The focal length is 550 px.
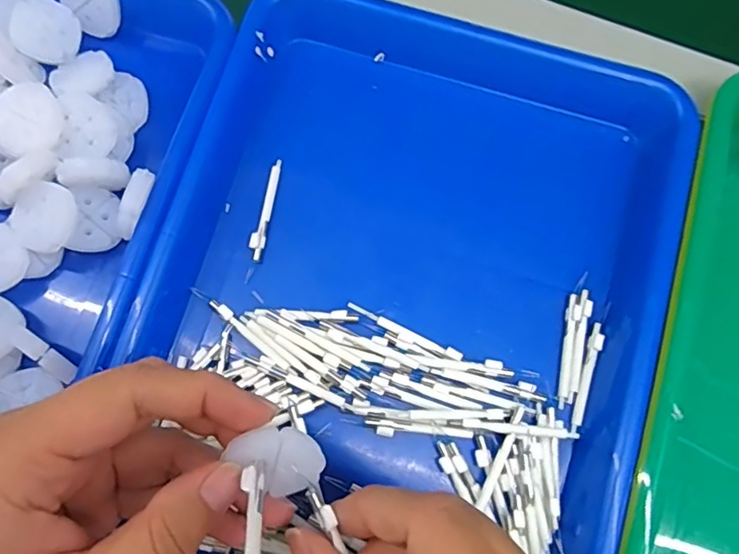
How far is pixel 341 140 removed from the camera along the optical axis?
0.33 m

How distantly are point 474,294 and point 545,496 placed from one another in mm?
108

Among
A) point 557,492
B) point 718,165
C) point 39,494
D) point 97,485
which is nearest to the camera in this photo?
point 39,494

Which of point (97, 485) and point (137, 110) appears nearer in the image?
point (97, 485)

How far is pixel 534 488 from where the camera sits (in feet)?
0.88

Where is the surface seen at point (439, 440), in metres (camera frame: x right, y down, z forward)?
(0.035, 0.083, 0.277)

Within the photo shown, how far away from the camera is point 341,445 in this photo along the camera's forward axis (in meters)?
0.27

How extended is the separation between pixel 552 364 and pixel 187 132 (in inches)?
8.90

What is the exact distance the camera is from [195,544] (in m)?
0.17

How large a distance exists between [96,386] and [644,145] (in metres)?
0.30

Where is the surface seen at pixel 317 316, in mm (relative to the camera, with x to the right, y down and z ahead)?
(-28, 21, 289)

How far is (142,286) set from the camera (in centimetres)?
26.6

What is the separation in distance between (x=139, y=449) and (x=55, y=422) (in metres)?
0.05

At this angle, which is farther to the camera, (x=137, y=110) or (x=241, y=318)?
(x=137, y=110)

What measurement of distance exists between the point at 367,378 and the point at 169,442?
0.10 meters

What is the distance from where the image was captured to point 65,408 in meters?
0.17

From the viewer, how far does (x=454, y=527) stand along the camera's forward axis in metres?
0.17

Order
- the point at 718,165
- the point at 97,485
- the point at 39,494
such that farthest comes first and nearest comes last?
1. the point at 718,165
2. the point at 97,485
3. the point at 39,494

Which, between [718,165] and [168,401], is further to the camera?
[718,165]

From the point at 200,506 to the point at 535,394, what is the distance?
177mm

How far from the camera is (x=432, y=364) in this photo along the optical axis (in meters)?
0.28

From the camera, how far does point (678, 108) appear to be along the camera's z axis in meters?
0.31

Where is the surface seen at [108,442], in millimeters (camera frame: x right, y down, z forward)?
(-86, 54, 171)
